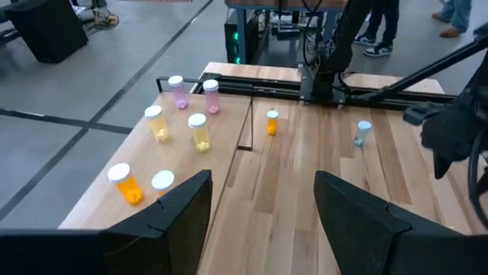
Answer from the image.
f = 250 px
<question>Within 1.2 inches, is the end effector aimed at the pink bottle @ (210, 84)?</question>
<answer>No.</answer>
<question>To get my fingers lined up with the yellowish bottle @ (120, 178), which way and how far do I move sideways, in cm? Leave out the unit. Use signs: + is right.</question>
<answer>-16.1</answer>
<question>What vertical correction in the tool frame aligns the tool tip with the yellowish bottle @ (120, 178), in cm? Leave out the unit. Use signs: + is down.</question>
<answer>9.0</answer>
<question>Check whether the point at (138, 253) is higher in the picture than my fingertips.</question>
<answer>No.</answer>
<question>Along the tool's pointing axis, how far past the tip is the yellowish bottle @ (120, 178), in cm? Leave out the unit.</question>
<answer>16.5</answer>
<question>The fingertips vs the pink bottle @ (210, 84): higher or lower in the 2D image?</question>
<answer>Lower.</answer>
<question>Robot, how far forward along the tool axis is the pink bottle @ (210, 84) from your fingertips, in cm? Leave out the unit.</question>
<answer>34.9</answer>
